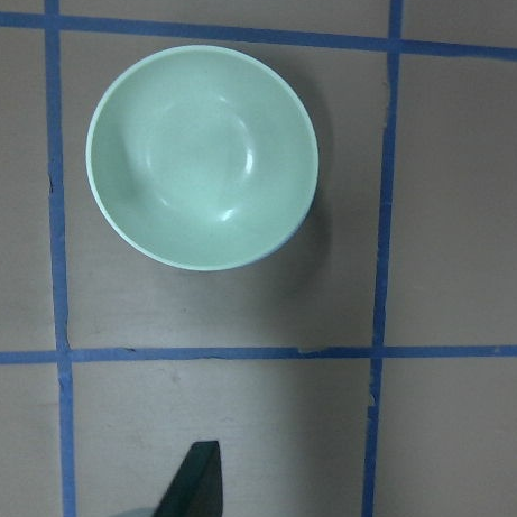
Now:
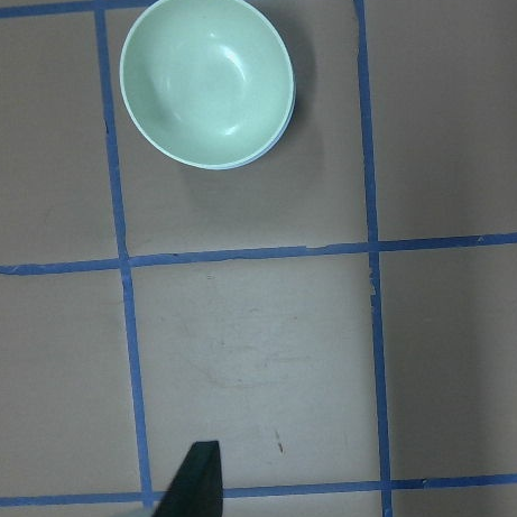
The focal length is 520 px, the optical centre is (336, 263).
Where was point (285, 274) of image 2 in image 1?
[269, 379]
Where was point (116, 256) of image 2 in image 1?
[52, 348]
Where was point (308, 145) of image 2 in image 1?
[312, 229]
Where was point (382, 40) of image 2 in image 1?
[412, 114]
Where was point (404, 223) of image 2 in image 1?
[414, 328]
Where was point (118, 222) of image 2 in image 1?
[58, 305]
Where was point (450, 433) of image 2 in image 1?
out of view
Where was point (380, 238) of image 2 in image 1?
[386, 343]
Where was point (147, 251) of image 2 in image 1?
[95, 344]
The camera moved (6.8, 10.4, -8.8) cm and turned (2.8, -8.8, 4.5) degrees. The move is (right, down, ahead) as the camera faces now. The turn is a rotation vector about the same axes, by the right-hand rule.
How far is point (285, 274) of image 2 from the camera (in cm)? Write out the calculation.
Same point in image 1: (269, 379)
Lens distortion: small
Corrected for the turn = (269, 379) rotated by (-2.8, 8.8, -4.5) degrees = (359, 407)
Shift in y = 407 - 274 = 133 px
Pixels from centre = 407 - 263 = 144 px
Depth = (focal length * move down - pixels from centre * move ahead) / shift = (520 * 10.4 - 144 * (-8.8)) / 133 = (5408 - (-1267.2)) / 133 = 6675.2 / 133 = 50.2 cm
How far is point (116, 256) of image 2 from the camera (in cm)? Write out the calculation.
Same point in image 1: (52, 348)
Lens distortion: small
Corrected for the turn = (52, 348) rotated by (-2.8, 8.8, -4.5) degrees = (154, 386)
Shift in y = 386 - 256 = 130 px
Pixels from centre = 386 - 263 = 123 px
Depth = (focal length * move down - pixels from centre * move ahead) / shift = (520 * 10.4 - 123 * (-8.8)) / 130 = (5408 - (-1082.4)) / 130 = 6490.4 / 130 = 49.9 cm
